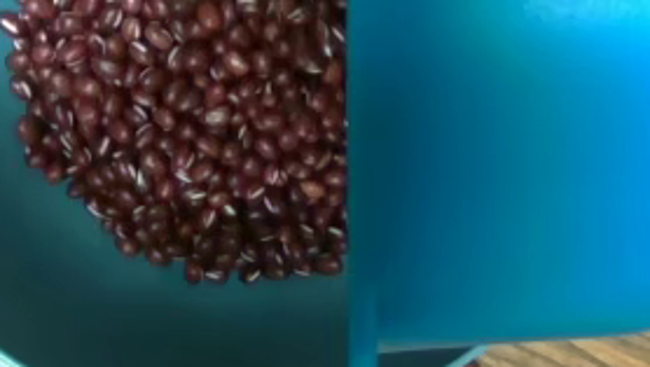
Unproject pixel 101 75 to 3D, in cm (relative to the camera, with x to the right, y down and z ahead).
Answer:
(-5.8, -2.8, 20.5)

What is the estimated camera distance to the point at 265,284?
8.58 inches

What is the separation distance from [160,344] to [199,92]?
6.6 centimetres

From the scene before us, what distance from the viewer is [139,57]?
205 mm

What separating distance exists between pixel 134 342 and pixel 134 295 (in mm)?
18

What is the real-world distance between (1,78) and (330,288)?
10.4 centimetres

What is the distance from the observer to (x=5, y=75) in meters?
0.207

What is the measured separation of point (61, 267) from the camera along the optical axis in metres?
0.197

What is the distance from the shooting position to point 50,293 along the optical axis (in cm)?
18.7

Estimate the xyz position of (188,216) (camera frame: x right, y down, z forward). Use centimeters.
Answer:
(-3.7, 0.9, 21.4)

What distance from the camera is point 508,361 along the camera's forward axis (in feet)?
0.900

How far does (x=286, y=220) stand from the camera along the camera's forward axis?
0.213 m

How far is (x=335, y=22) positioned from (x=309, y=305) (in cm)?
7.7

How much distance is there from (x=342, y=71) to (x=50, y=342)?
0.099m

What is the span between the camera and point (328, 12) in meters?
0.206

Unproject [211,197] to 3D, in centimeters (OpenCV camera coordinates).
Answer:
(-3.0, 0.4, 21.0)

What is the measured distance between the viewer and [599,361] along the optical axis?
10.84 inches
